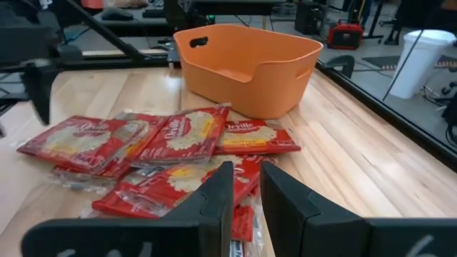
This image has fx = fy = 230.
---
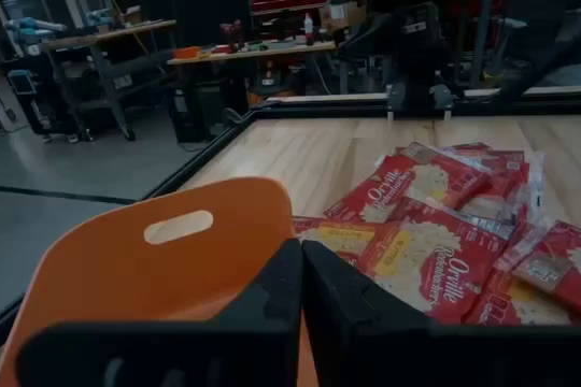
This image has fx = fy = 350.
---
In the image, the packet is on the right.
